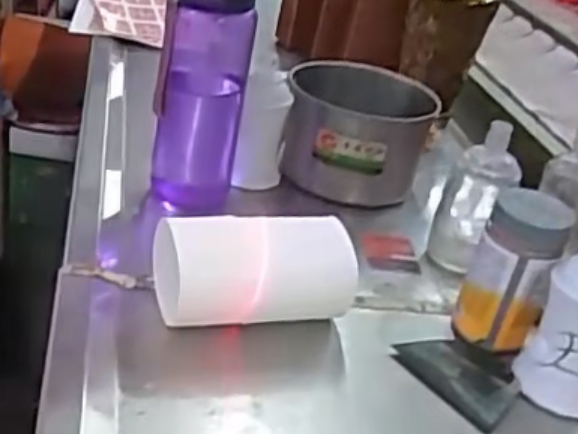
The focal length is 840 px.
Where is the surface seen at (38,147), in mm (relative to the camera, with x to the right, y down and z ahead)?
(-680, -186, 2199)

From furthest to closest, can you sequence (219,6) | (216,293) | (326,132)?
1. (326,132)
2. (219,6)
3. (216,293)

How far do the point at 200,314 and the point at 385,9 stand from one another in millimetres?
603

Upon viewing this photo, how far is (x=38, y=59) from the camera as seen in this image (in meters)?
1.59

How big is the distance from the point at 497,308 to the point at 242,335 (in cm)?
17.5

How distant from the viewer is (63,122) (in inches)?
57.69

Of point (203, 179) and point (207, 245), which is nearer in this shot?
point (207, 245)

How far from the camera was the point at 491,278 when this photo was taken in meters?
0.59

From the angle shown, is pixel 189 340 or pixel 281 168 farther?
pixel 281 168

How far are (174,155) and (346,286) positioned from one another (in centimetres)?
22.5

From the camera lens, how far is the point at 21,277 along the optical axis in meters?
1.59

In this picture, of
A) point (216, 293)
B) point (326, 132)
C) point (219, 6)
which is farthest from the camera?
point (326, 132)

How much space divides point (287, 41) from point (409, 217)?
42.6cm

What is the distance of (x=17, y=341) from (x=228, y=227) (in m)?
1.16

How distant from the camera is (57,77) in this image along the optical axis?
5.226ft

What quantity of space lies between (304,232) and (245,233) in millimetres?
49

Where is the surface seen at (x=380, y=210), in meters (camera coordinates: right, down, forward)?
(0.081, -0.006, 0.768)

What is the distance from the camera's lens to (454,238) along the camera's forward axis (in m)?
0.72

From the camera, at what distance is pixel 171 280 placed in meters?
0.54

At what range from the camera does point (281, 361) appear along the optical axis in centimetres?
57.2

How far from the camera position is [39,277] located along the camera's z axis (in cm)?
159.9

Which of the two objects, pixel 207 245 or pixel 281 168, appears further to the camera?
pixel 281 168

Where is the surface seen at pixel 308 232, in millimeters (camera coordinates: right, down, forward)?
(13, 10, 599)
